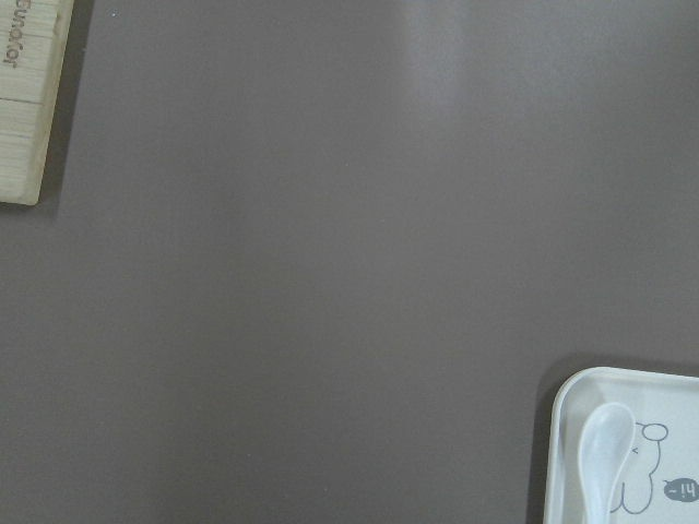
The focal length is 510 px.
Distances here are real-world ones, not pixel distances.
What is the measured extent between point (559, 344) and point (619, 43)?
0.23 meters

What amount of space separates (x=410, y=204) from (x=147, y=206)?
178 mm

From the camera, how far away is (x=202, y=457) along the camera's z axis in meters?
0.33

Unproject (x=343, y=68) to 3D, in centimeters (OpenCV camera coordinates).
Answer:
(-0.5, -14.0, 36.0)

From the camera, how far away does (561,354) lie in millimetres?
355

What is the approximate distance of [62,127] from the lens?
341 mm

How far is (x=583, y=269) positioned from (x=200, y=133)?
285 millimetres

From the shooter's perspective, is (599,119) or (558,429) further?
(599,119)

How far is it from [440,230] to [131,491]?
10.50 inches

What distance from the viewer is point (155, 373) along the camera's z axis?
33.3 cm

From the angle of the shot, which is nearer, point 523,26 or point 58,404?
point 58,404

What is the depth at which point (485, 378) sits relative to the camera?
0.35 meters

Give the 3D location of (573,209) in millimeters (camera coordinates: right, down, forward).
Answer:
(160, -40, 364)

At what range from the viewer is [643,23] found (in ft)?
1.25

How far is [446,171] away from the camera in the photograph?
359 millimetres

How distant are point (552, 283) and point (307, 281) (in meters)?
0.17

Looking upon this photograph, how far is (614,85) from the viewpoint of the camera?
375mm

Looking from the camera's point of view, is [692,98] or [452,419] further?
[692,98]

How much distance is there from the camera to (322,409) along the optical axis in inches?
13.35

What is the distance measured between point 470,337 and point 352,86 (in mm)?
194

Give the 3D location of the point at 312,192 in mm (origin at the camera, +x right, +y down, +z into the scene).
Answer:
(-26, -50, 351)
